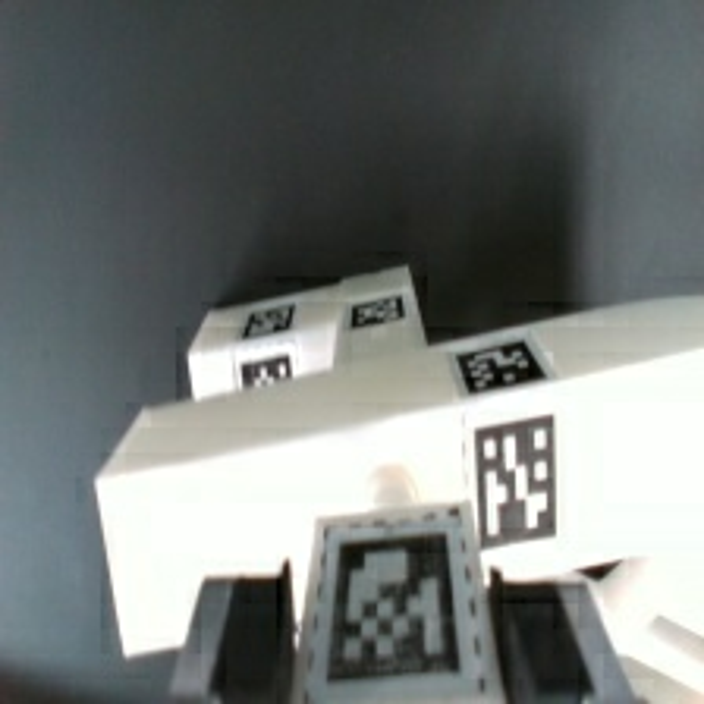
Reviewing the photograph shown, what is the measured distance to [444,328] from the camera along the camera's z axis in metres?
0.224

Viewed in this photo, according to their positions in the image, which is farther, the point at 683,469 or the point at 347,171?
the point at 347,171

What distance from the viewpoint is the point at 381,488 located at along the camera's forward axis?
0.128 meters

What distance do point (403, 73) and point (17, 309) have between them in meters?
0.181

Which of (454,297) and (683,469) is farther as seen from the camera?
(454,297)

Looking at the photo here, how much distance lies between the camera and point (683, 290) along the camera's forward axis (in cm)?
22.2

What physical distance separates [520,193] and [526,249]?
1.4 centimetres

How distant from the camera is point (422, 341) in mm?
163

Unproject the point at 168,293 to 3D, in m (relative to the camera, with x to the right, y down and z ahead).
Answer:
(-0.084, -0.013, 0.221)

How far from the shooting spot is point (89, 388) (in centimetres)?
22.8

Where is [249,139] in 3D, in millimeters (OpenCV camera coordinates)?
(-46, -50, 212)

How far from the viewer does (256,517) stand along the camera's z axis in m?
0.130

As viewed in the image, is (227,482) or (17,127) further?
(17,127)

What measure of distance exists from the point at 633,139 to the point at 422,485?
14.7cm

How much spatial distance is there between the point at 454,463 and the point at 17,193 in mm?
200

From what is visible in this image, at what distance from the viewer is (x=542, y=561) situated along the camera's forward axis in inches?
5.17

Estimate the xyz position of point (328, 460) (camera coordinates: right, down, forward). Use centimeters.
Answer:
(-0.7, 1.7, 12.8)

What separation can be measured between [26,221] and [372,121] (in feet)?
0.499

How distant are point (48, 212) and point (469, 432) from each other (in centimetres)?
19.1

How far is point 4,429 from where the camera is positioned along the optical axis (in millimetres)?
231

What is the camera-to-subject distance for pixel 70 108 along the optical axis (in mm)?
209
